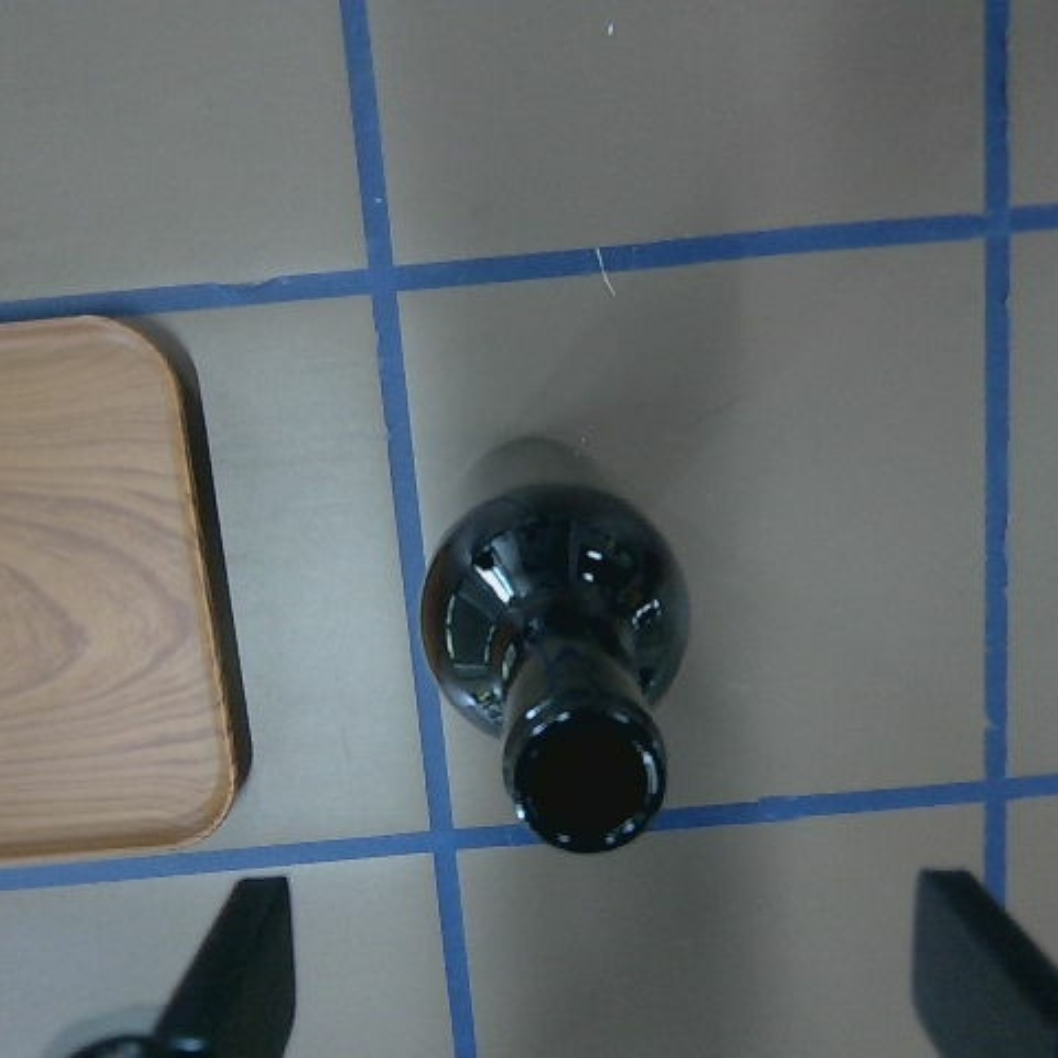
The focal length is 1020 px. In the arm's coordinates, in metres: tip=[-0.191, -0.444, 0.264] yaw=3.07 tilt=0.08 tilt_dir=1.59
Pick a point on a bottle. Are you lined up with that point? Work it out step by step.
Bottle: at (552, 589)
Where the gripper would land: (588, 846)
Offset right in the picture ≈ -0.003 m
Offset up in the picture ≈ 0.028 m
Picture right, in the arm's axes = (cos(yaw), sin(yaw)) = (cos(3.07), sin(3.07)) = (-0.997, 0.072)
Picture up, in the arm's axes = (-sin(yaw), cos(yaw)) = (-0.072, -0.997)
Move = offset right × picture right + offset up × picture up = -0.003 × (-0.997, 0.072) + 0.028 × (-0.072, -0.997) = (0.001, -0.028) m
Goal = tip + move = (-0.191, -0.444) + (0.001, -0.028) = (-0.190, -0.472) m
Distance to move = √(0.001² + (-0.028)²) = 0.028 m
Lined up (within 0.02 m)? 0.028 ≥ 0.02, so no
